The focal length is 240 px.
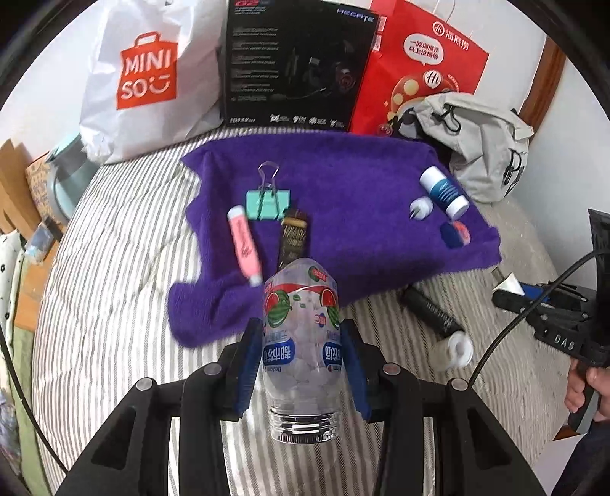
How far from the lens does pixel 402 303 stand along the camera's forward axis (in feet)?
0.650

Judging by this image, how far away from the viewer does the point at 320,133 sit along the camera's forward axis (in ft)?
0.894

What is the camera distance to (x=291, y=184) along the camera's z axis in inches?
10.08

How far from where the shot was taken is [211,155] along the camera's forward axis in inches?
8.89

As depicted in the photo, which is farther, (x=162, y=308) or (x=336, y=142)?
(x=336, y=142)

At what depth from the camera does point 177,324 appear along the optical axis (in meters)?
0.133

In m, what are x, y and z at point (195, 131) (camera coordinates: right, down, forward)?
(-0.159, -0.200, 0.283)

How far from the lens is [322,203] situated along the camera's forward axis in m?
0.245

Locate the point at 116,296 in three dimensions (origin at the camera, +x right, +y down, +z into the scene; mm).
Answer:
(-172, 29, 166)

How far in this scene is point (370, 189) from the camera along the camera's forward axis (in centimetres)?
27.3

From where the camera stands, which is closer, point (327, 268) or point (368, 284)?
point (368, 284)

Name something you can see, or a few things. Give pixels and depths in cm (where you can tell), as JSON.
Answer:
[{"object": "clear plastic bottle", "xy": [300, 327]}, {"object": "teal binder clip", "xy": [267, 203], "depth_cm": 21.8}, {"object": "dark brown tube", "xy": [293, 237], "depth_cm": 19.9}, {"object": "white-and-blue bottle", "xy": [444, 192], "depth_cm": 25.9}, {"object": "little blue-and-orange jar", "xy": [455, 234], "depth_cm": 23.1}, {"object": "pink highlighter", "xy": [244, 246], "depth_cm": 19.0}]

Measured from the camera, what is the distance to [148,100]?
0.627ft

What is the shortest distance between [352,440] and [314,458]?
0.031 meters

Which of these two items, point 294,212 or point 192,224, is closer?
point 192,224

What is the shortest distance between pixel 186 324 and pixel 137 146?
0.289m

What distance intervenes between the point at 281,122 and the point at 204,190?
0.221 metres

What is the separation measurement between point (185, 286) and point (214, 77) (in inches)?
11.89
